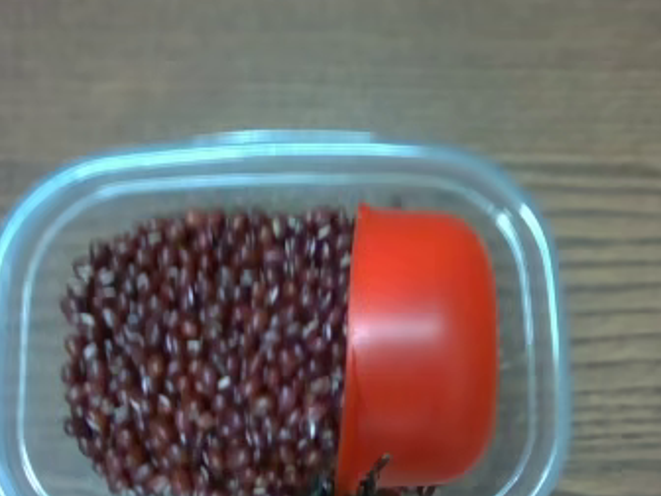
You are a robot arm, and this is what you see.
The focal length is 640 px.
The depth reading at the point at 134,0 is 0.28 metres.
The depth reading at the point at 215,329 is 0.20 metres.
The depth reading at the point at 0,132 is 0.27 metres.
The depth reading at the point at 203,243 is 0.20 metres.
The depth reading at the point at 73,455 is 0.20 metres.
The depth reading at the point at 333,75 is 0.27 metres.
